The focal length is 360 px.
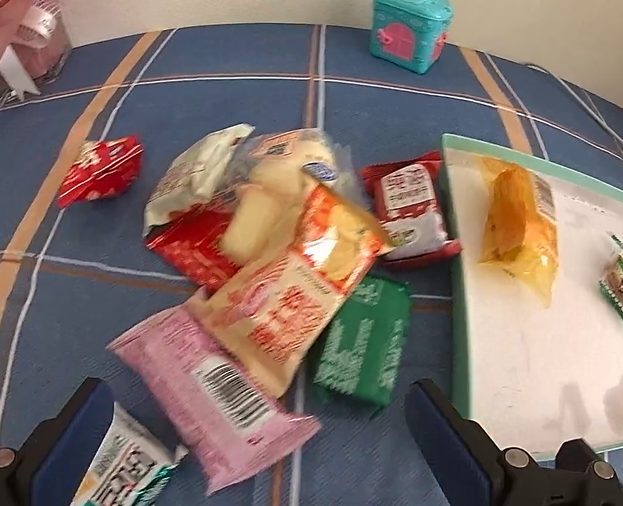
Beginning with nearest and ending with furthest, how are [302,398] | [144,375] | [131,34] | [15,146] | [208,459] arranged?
1. [208,459]
2. [144,375]
3. [302,398]
4. [15,146]
5. [131,34]

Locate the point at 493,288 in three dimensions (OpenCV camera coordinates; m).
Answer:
(0.147, 0.025, 0.263)

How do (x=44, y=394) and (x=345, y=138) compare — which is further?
(x=345, y=138)

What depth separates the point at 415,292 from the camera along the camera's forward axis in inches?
10.02

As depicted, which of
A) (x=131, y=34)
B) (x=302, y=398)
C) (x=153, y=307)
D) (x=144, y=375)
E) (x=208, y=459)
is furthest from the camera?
(x=131, y=34)

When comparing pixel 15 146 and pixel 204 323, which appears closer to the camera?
pixel 204 323

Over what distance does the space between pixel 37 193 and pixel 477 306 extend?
40.1cm

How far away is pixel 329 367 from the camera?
0.634ft

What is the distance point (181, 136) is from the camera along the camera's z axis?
1.017ft

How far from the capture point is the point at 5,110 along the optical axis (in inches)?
13.13

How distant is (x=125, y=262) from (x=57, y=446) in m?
0.212

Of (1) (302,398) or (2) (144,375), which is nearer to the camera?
(2) (144,375)

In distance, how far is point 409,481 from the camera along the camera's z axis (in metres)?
0.189

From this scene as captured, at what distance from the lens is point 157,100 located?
0.332 metres

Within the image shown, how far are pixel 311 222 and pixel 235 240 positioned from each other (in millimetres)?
56

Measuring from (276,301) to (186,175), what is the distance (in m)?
0.108

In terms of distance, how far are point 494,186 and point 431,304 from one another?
12.0 cm

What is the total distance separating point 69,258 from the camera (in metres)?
0.244

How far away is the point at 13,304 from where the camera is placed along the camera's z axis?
0.217 m

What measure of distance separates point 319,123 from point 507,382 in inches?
10.86

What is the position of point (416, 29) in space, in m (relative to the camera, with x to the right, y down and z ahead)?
(0.129, -0.255, 0.345)

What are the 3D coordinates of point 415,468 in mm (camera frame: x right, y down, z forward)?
(71, 133, 194)

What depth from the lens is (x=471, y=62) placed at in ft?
1.442
